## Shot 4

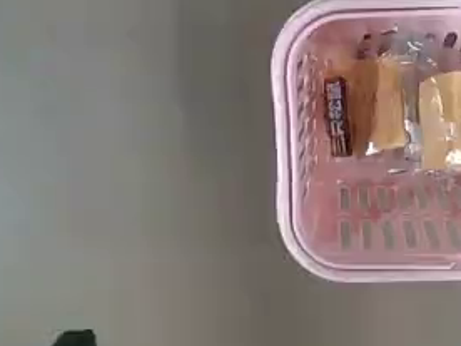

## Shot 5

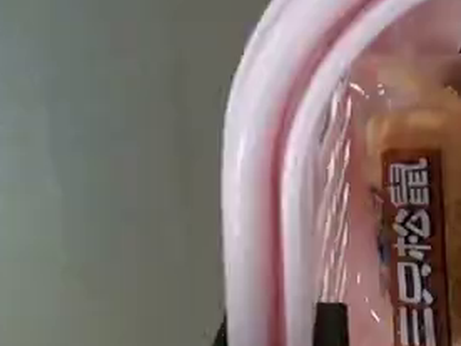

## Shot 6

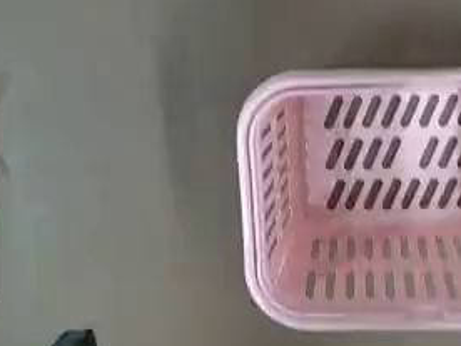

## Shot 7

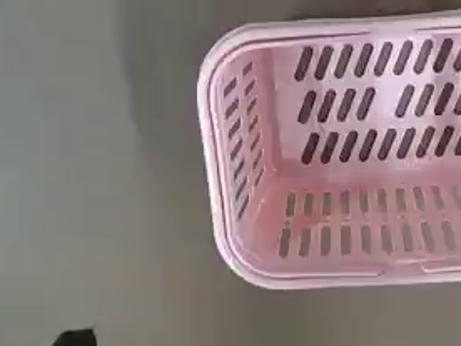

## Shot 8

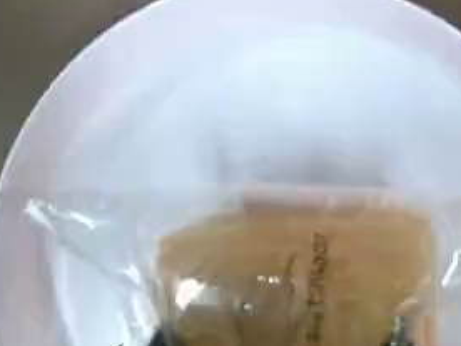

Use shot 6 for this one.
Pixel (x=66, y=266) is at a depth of 72 cm.
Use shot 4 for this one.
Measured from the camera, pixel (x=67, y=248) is 66 cm away.
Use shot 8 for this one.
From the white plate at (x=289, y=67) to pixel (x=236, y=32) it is 2 cm.
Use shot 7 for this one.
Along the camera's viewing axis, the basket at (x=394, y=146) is 60 cm out.
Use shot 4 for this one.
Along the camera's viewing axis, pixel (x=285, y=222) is 44 cm out.
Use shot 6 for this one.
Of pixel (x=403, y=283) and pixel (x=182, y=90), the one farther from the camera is pixel (x=182, y=90).
